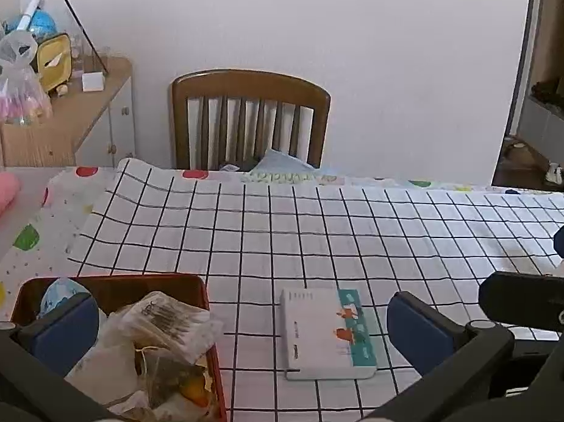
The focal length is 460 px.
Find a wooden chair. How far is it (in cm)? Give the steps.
Pixel: (249, 117)
Endpoints: (170, 119), (327, 121)
Size in pixels = √((327 − 170)² + (121 − 119)²) = 157 px
True size ≈ 45.2 cm
Distance from the camera = focal length × true size ÷ size in pixels = 460 × 45.2 ÷ 157 = 132.4 cm
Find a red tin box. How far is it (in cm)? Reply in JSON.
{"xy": [215, 367], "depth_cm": 33.9}
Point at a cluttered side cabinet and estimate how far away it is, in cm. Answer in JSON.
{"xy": [66, 105], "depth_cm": 99.0}
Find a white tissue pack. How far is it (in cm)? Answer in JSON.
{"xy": [328, 334], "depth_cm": 42.4}
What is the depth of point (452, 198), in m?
0.718
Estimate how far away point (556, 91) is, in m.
2.608
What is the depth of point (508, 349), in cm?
7.7
